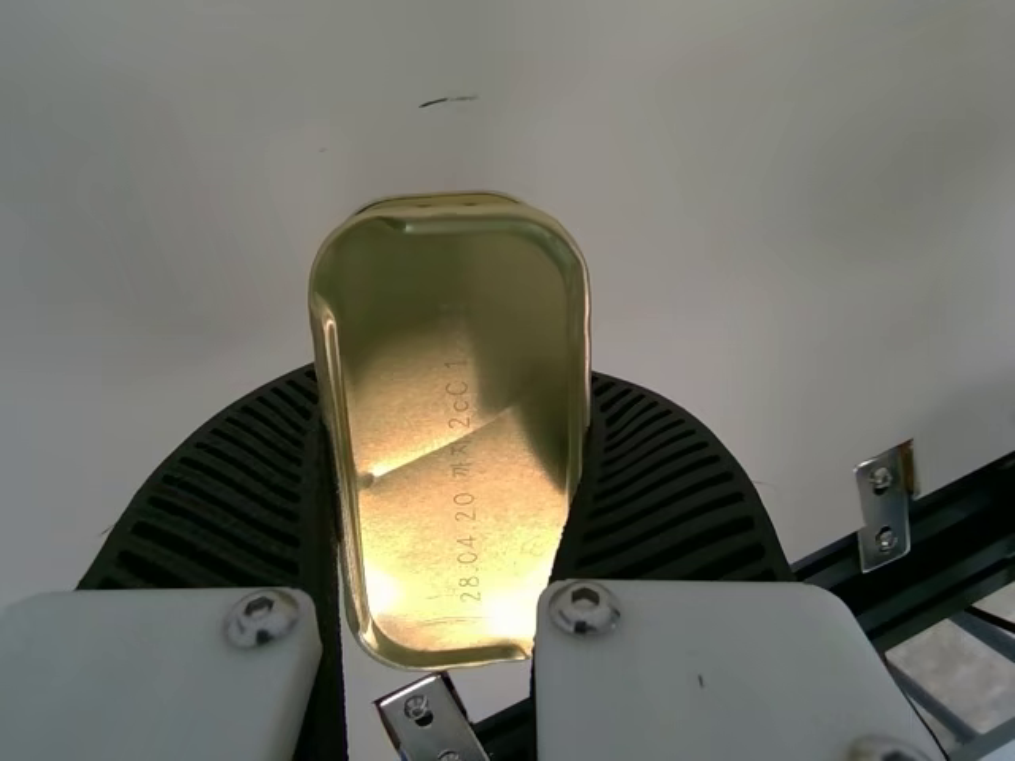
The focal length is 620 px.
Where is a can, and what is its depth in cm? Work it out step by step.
Pixel: (451, 444)
Edges: (332, 440), (588, 419)
Span in the image = √((588 − 332)² + (440 − 419)²) = 257 px
True span ≈ 4.5 cm
Distance = focal length × true span / span in the image = 620 × 4.5 / 257 = 10.9 cm
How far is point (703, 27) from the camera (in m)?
0.27
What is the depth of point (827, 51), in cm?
28.3
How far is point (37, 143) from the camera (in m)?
0.22
